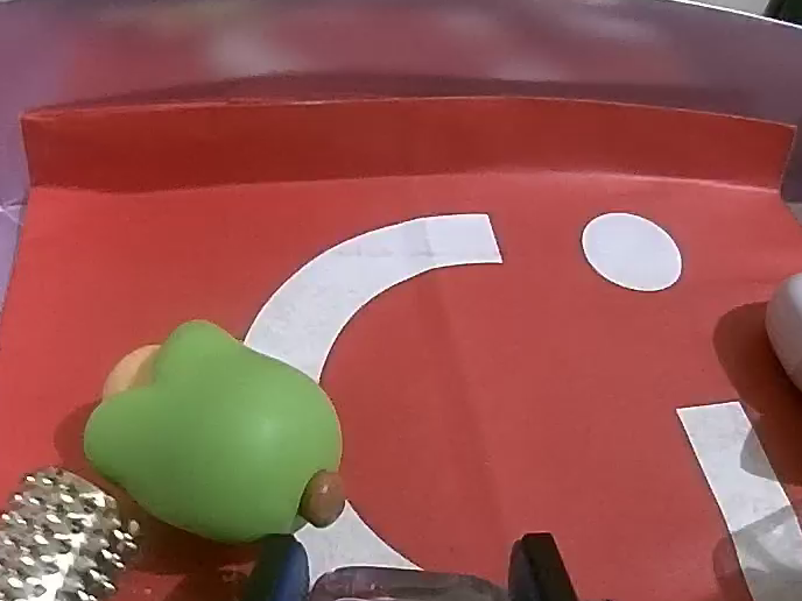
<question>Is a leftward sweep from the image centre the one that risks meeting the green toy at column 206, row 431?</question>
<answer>Yes</answer>
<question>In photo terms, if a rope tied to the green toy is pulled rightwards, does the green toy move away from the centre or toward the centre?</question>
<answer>Toward the centre</answer>
